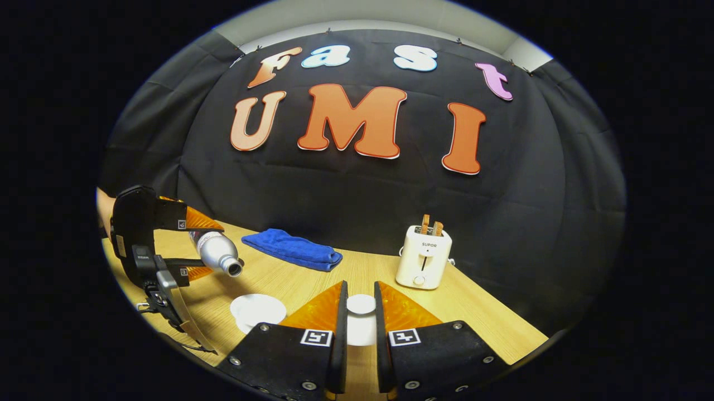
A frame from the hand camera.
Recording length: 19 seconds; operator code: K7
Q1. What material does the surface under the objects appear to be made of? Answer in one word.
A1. Wood

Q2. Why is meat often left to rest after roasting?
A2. Resting lets the juices settle so that less of them run out when the meat is cut.

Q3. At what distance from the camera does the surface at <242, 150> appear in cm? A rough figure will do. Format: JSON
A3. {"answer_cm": 65}

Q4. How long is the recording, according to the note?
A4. 19 seconds

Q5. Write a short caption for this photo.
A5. A gripper faces a tabletop with a toaster and a blue cloth, with colourful letters on a black backdrop behind.

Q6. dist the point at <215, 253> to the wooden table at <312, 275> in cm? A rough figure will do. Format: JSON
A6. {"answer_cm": 31}

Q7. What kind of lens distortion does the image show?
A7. Fisheye distortion

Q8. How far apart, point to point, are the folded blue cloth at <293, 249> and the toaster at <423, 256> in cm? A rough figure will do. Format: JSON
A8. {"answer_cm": 40}

